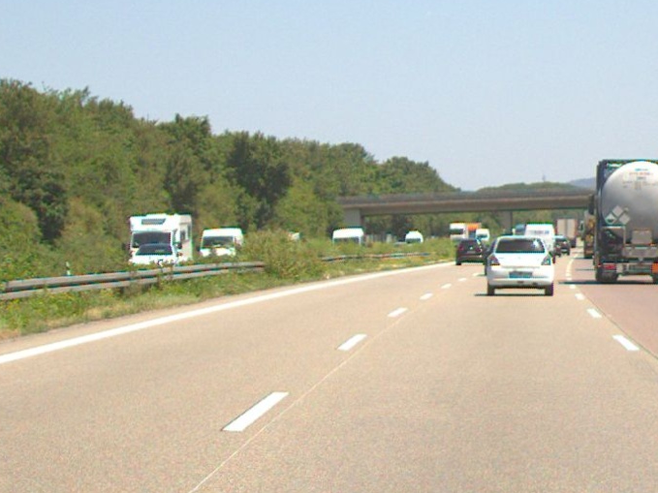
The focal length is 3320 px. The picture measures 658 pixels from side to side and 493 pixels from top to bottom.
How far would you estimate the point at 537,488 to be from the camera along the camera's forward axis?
19.4 m

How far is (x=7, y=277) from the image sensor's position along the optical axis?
52.9 meters

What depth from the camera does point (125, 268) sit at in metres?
67.5

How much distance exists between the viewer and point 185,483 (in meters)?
19.5

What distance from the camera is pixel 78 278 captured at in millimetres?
60671

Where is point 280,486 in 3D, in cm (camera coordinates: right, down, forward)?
(-28, 139, 1935)

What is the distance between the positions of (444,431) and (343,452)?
254 centimetres

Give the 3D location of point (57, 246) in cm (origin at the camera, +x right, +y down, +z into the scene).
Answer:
(-482, 1, 5949)

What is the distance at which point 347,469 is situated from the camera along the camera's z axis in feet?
67.8

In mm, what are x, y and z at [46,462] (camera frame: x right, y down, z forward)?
(-1806, 1371, 21326)

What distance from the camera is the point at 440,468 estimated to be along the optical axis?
20.8 m

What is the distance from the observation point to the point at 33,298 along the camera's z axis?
5471 centimetres

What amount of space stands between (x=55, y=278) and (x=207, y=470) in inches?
1501

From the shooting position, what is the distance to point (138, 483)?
1946 cm
